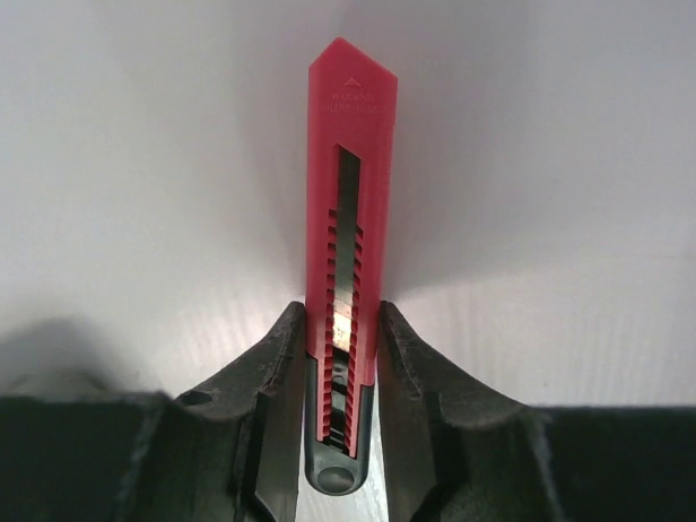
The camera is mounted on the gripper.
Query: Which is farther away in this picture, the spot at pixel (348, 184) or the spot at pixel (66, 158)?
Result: The spot at pixel (66, 158).
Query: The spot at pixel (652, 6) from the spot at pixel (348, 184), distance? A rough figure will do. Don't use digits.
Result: Eighty-nine millimetres.
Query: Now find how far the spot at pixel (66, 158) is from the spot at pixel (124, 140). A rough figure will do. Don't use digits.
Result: Twenty-three millimetres.
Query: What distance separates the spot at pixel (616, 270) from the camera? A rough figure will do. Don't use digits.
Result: One hundred forty-three millimetres.
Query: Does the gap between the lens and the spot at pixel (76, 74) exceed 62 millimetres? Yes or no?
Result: Yes.
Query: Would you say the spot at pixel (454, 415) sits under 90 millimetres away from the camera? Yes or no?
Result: Yes.
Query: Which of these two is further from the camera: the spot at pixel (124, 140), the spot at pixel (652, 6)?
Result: The spot at pixel (124, 140).
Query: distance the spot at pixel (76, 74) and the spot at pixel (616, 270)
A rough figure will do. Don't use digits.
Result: One hundred eighty millimetres.
